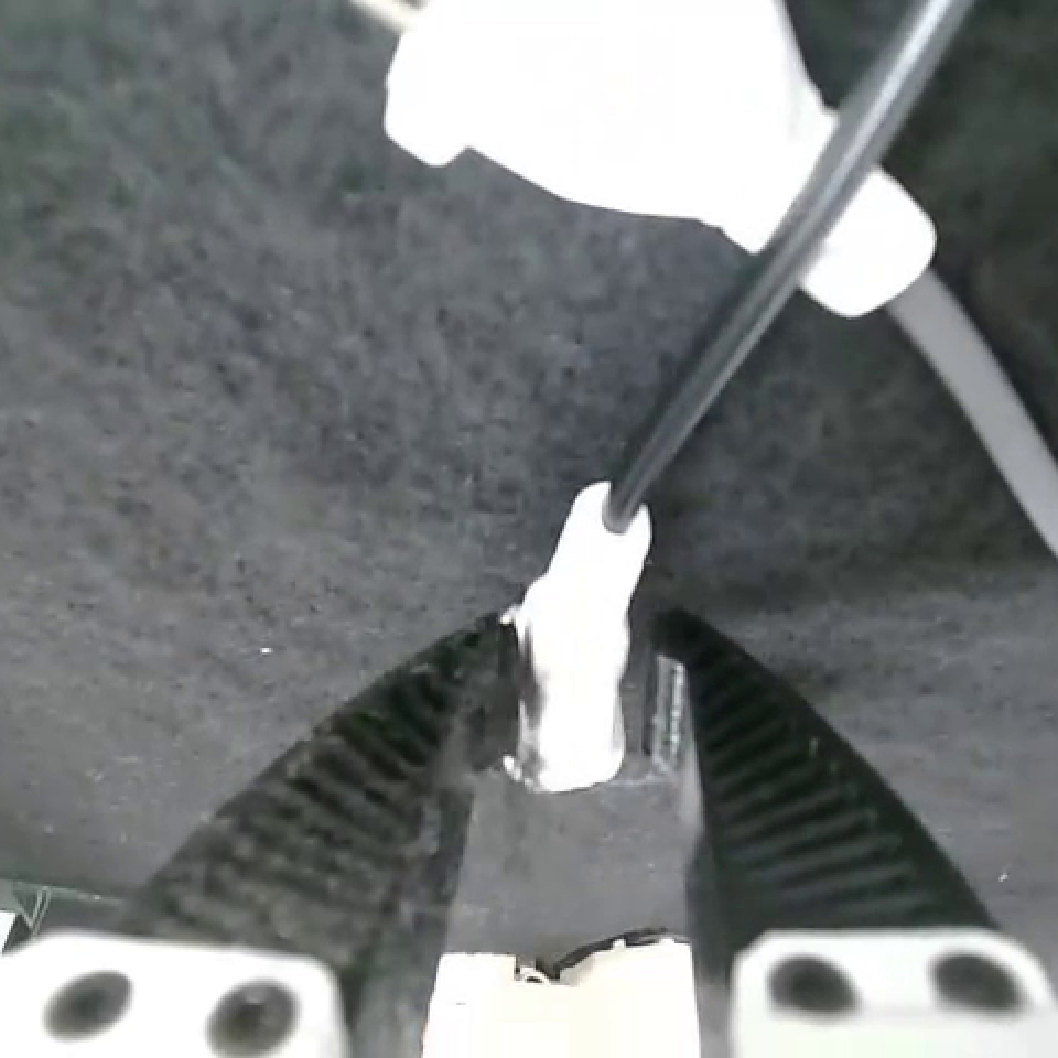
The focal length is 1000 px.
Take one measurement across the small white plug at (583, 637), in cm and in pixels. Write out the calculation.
Actual size ≈ 1.5 cm
Edges: (515, 629), (629, 644)
Size in the image = √((629 - 515)² + (644 - 629)²) = 115 px
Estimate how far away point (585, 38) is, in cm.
6.6
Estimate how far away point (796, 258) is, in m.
0.079
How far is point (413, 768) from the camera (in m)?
0.100
